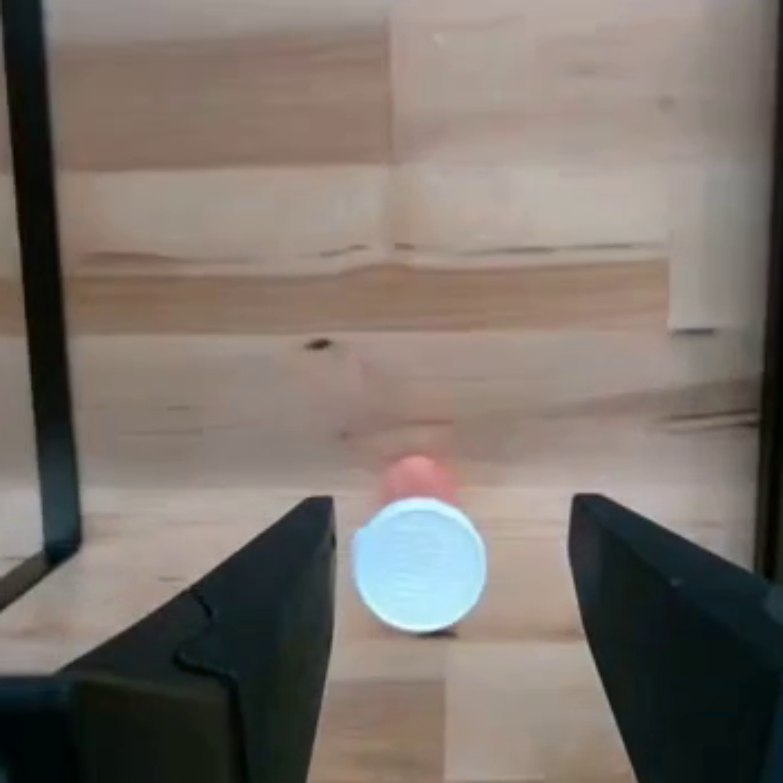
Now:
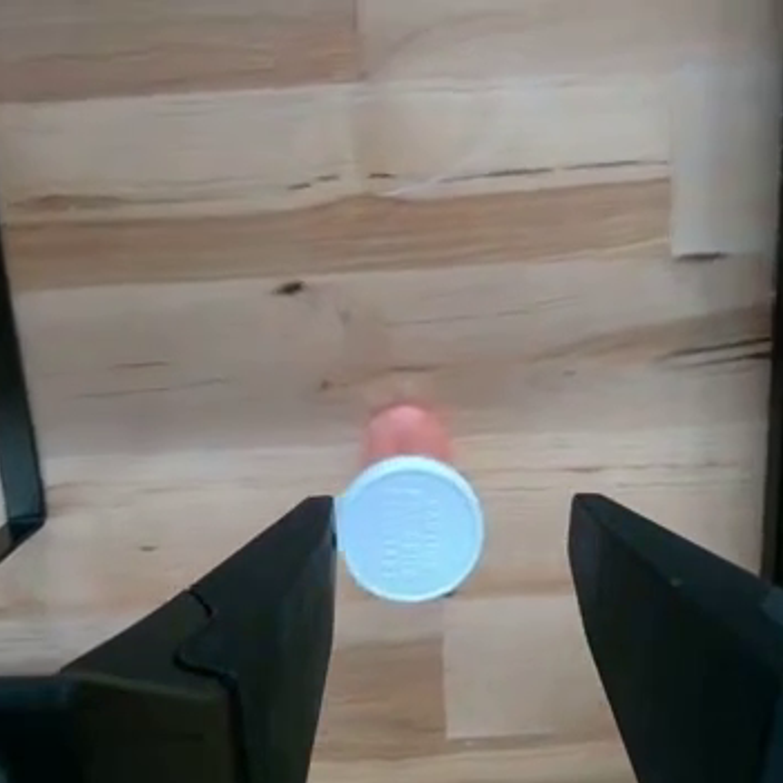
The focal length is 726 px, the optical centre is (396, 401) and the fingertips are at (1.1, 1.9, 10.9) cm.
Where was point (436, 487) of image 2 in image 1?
[444, 526]
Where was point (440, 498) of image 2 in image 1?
[448, 537]
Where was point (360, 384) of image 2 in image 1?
[377, 435]
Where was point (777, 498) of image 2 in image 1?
[764, 559]
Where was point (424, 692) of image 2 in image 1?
[427, 732]
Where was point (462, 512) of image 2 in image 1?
[468, 551]
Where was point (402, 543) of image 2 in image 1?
[412, 576]
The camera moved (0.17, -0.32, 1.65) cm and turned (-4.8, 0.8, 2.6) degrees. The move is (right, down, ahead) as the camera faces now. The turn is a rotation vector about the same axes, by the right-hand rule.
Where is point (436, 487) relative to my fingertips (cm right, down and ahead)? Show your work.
In image 1: (444, 526)
Lens distortion: small
Corrected for the turn = (444, 526) rotated by (4.8, -0.8, -2.6) degrees = (438, 462)
Disparity in y = 462 − 487 = -25 px
Pixels from centre = 462 − 401 = 61 px
Depth = (focal length × move down − pixels from centre × move ahead) / disparity = (726 × (-0.32) − 61 × 1.65) / (-25) = (-232.32 − 100.65) / (-25) = -332.97 / (-25) = 13.3 cm
Right of the camera = (x − centre x) × depth / focal length = (436 − 396) × 13.3 / 726 = 0.7 cm
Down from the camera = (y − centre y) × depth / focal length = (487 − 401) × 13.3 / 726 = 1.6 cm
Offset = (right, down, depth) − fingertips = (0.7, 1.6, 13.3) − (1.1, 1.9, 10.9) = (-0.4, -0.3, 2.4) cm
If I closed now, would that point be between the fingertips? no
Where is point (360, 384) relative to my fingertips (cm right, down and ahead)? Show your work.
In image 1: (377, 435)
Lens distortion: small
Corrected for the turn = (377, 435) rotated by (4.8, -0.8, -2.6) degrees = (367, 375)
Disparity in y = 375 − 384 = -9 px, too small to triangulate
Depth by eye ≈ 18.8 cm
Right of the camera = (x − centre x) × depth / focal length = (360 − 396) × 18.8 / 726 = -0.9 cm
Down from the camera = (y − centre y) × depth / focal length = (384 − 401) × 18.8 / 726 = -0.4 cm
Offset = (right, down, depth) − fingertips = (-0.9, -0.4, 18.8) − (1.1, 1.9, 10.9) = (-2.0, -2.3, 7.9) cm
If I closed now, would that point be between the fingertips? no
